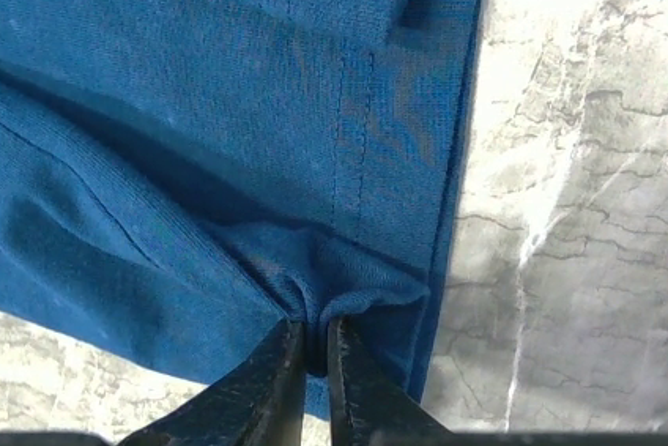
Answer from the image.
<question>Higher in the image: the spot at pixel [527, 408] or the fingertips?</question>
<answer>In the image, the fingertips appear higher than the spot at pixel [527, 408].</answer>
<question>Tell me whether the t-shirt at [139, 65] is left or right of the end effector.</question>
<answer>The answer is left.</answer>
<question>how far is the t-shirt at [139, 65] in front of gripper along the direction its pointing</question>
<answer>About 4.6 cm.</answer>
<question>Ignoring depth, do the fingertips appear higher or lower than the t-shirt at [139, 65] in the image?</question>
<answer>In the image, the fingertips appear lower than the t-shirt at [139, 65].</answer>
